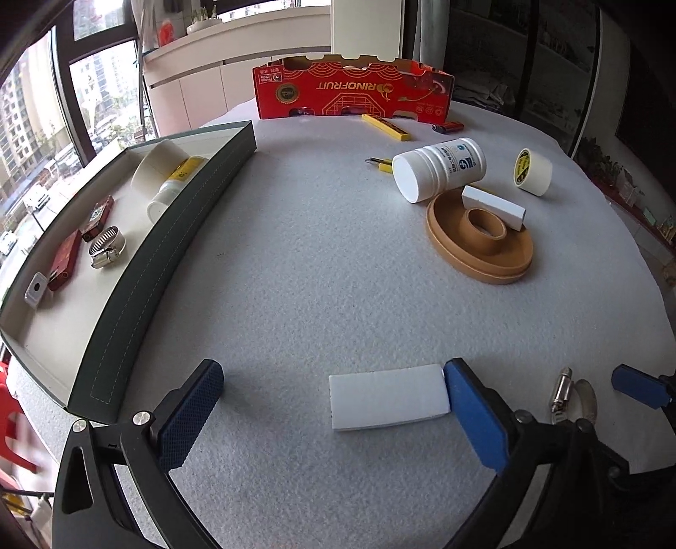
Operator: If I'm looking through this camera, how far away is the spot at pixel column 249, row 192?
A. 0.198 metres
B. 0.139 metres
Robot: A. 0.198 metres
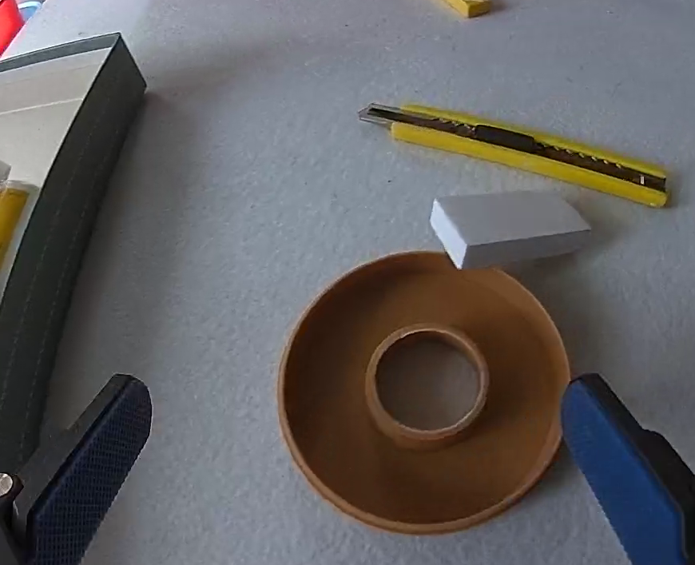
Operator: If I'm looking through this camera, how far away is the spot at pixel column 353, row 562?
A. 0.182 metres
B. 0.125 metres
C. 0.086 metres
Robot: B. 0.125 metres
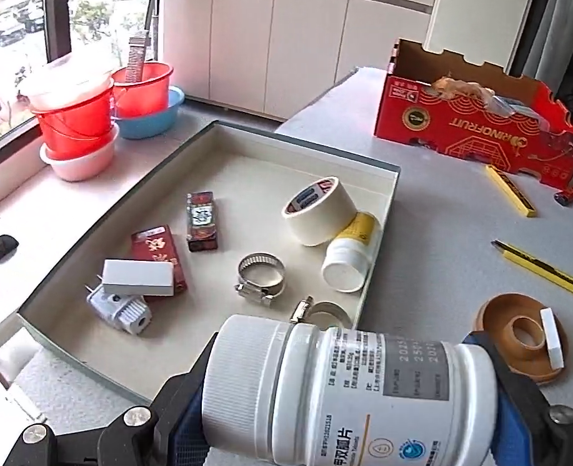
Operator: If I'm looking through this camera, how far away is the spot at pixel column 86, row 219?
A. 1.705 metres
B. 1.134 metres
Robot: B. 1.134 metres
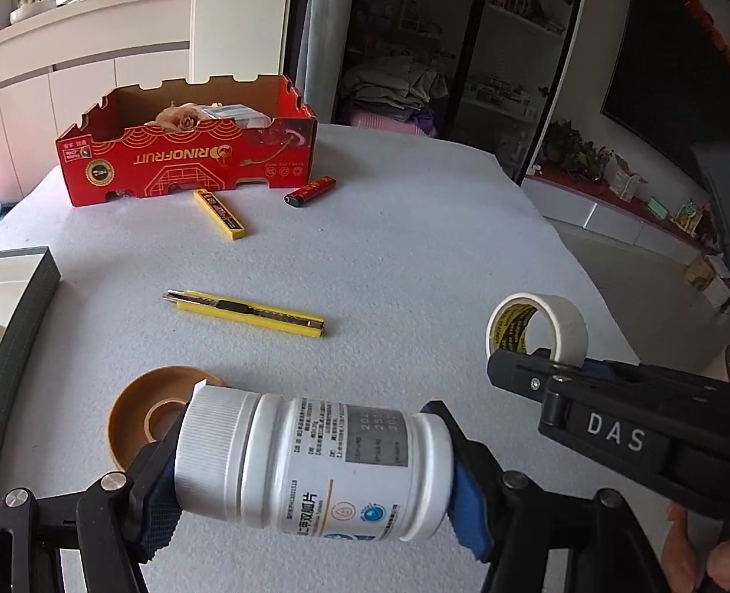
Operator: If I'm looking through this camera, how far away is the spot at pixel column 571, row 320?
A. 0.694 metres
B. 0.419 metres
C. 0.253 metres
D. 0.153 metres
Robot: D. 0.153 metres
